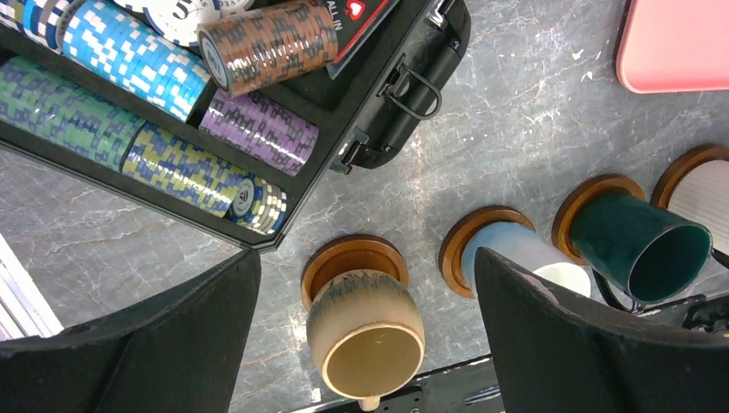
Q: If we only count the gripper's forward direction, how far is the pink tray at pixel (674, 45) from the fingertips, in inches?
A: 10.1 inches
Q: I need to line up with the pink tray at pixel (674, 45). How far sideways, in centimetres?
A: 29.0 centimetres right
